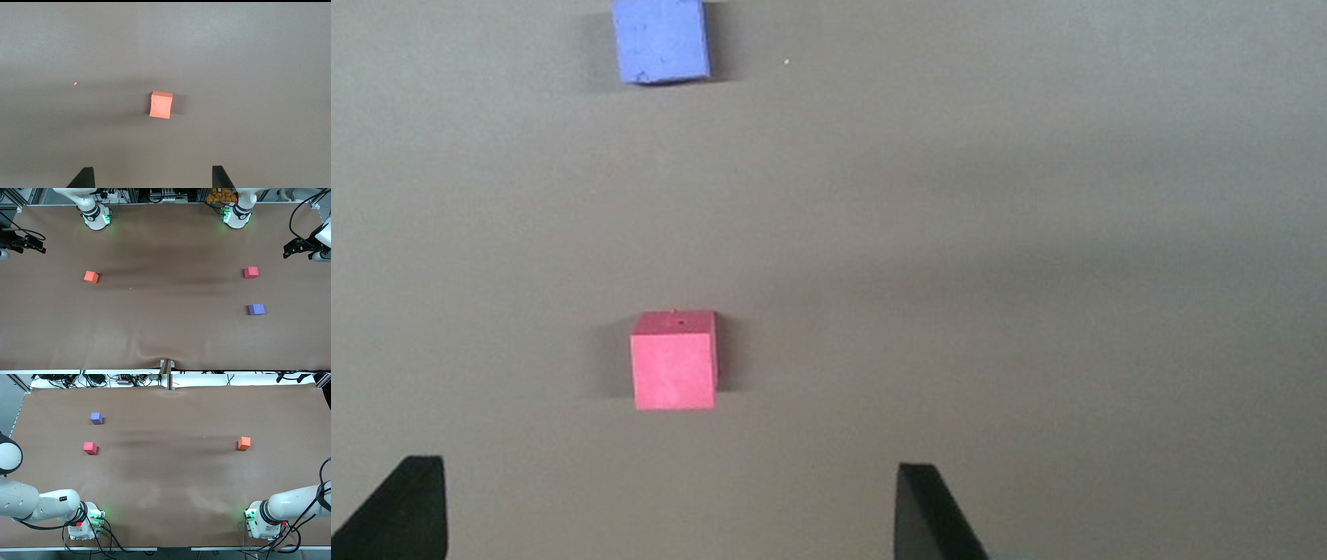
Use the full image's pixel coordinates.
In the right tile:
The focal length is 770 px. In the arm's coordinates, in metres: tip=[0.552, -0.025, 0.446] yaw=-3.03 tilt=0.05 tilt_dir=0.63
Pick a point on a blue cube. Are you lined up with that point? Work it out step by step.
Blue cube: at (663, 40)
Going straight down, the gripper lands at: (731, 232)
Gap right in the picture ≈ -0.043 m
Gap up in the picture ≈ 0.145 m
Picture right, in the arm's axes = (cos(yaw), sin(yaw)) = (cos(-3.03), sin(-3.03)) = (-0.994, -0.111)
Picture up, in the arm's axes = (-sin(yaw), cos(yaw)) = (0.111, -0.994)
Move = gap right · picture right + gap up · picture up = -0.043 · (-0.994, -0.111) + 0.145 · (0.111, -0.994) = (0.059, -0.139) m
New position = tip + move = (0.552, -0.025) + (0.059, -0.139) = (0.611, -0.164) m
Distance to move = √(0.059² + (-0.139)²) = 0.151 m
Lined up (within 0.02 m)? 0.151 ≥ 0.02, so no
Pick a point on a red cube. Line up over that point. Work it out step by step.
Red cube: at (674, 359)
Going straight down, the gripper lands at: (731, 232)
Gap right in the picture ≈ -0.042 m
Gap up in the picture ≈ -0.089 m
Picture right, in the arm's axes = (cos(yaw), sin(yaw)) = (cos(-3.03), sin(-3.03)) = (-0.994, -0.111)
Picture up, in the arm's axes = (-sin(yaw), cos(yaw)) = (0.111, -0.994)
Move = gap right · picture right + gap up · picture up = -0.042 · (-0.994, -0.111) + (-0.089) · (0.111, -0.994) = (0.032, 0.093) m
New position = tip + move = (0.552, -0.025) + (0.032, 0.093) = (0.584, 0.068) m
Distance to move = √(0.032² + 0.093²) = 0.098 m
Lined up before the move (within 0.02 m)? 0.098 ≥ 0.02, so no
